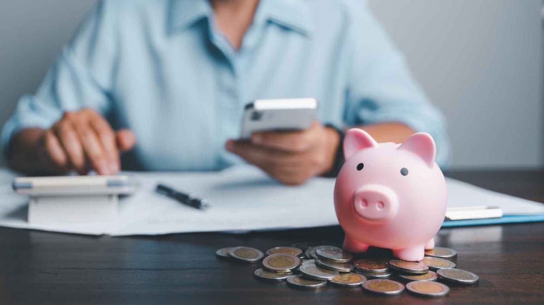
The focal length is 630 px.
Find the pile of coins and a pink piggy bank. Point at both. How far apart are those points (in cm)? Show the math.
Pile of coins: pixel (354, 269), depth ≈ 41.0 cm
Pink piggy bank: pixel (389, 195), depth ≈ 39.9 cm
Difference across the image ≈ 5.3 cm
Depth difference = 41.0 − 39.9 = 1.1 cm
Total distance = √(difference across the image² + depth difference²) = √(5.3² + 1.1²) = 5.4 cm
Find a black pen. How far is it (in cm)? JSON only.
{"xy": [182, 196], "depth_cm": 58.6}
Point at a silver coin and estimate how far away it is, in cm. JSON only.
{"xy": [427, 288], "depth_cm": 38.4}
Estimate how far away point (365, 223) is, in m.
0.410
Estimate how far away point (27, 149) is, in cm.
77.7
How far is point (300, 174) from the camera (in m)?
0.666
